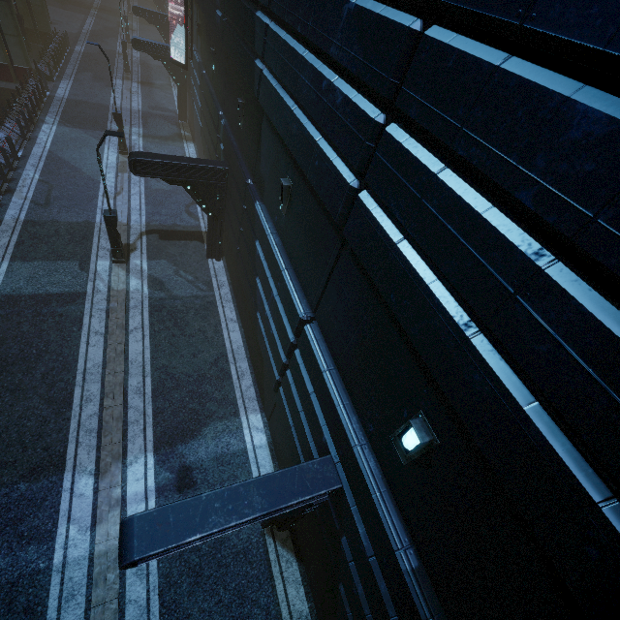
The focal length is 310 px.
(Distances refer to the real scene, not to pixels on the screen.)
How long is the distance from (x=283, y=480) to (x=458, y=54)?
633 centimetres

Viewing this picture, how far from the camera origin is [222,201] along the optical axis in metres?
13.7

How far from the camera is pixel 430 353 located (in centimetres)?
356

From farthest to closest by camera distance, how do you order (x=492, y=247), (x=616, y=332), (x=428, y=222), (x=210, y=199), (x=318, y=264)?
(x=210, y=199) → (x=318, y=264) → (x=428, y=222) → (x=492, y=247) → (x=616, y=332)

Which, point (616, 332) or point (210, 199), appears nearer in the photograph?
point (616, 332)

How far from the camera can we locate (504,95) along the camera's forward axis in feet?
8.54

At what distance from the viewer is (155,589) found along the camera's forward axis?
7.68m

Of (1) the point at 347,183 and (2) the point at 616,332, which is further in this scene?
(1) the point at 347,183

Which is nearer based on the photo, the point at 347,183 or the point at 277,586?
the point at 347,183

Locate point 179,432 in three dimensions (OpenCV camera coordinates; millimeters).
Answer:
(-4282, 4027, 10188)

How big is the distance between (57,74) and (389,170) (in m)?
36.0

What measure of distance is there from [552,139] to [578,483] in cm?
258

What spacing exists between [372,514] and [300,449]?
10.3ft

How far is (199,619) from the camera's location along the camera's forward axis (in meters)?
7.54

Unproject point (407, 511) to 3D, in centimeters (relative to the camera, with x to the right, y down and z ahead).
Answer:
(141, 292, 448)

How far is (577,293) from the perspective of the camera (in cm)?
226

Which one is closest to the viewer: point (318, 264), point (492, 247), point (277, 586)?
point (492, 247)

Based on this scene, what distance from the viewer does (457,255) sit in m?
3.13

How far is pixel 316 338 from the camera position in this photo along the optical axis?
6.62 metres

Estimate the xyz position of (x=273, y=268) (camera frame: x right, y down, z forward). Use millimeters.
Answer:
(-994, -1127, 8484)

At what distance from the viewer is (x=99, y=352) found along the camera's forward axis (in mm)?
11273

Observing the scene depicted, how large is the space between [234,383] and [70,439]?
5.13 m

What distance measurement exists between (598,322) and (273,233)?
7603 mm
